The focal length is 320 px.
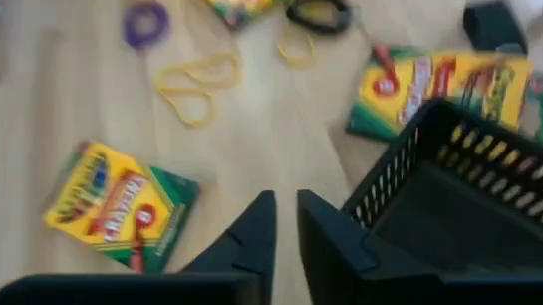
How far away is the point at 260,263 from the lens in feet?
0.200

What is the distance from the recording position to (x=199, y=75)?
0.282 metres

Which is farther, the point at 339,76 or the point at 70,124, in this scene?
the point at 70,124

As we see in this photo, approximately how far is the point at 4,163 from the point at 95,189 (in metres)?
0.118

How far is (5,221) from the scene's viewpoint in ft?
0.851

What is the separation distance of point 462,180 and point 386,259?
0.172 metres

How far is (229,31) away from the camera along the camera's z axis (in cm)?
29.5

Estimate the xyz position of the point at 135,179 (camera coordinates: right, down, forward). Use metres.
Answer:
(-0.101, 0.020, 0.238)

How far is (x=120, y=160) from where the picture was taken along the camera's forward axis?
0.813ft

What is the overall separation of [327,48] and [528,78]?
0.136 meters

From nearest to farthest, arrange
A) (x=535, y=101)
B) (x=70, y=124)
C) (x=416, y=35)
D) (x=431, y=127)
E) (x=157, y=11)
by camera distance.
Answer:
(x=431, y=127) < (x=535, y=101) < (x=416, y=35) < (x=70, y=124) < (x=157, y=11)

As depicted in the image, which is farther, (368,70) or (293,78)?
(293,78)

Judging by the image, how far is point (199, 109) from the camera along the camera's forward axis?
268 mm

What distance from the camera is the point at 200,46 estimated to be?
0.968 feet

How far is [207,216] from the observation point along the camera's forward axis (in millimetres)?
229

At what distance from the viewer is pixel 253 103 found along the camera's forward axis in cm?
26.0

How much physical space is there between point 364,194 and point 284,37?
17.0 cm

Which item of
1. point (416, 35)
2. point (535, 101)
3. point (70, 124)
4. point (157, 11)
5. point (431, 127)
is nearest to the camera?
point (431, 127)

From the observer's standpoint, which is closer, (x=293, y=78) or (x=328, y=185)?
(x=328, y=185)

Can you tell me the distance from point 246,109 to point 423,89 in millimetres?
128

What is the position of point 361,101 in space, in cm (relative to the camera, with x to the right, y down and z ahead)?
(6.2, -3.6, 22.6)

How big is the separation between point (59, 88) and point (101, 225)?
165 mm

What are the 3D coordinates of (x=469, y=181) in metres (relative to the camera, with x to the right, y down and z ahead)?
(0.122, 0.018, 0.202)
